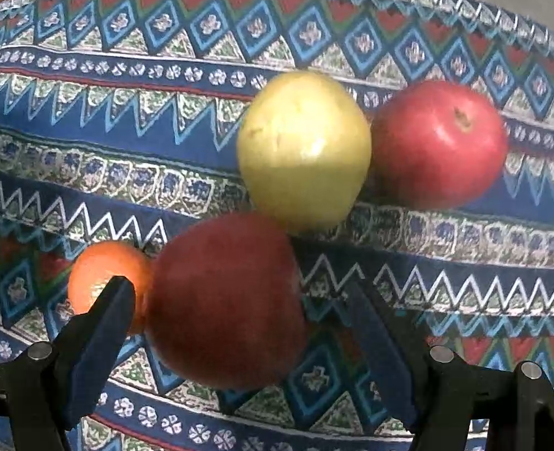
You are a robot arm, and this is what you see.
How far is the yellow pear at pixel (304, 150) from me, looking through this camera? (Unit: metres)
0.138 m
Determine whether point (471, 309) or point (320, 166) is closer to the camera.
Point (320, 166)
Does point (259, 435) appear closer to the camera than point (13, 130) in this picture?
Yep
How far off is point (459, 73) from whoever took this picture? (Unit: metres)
0.199 m
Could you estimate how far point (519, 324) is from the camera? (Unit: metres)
0.165 m
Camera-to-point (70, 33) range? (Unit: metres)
0.205 m
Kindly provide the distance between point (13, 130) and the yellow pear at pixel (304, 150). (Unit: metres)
0.206 m
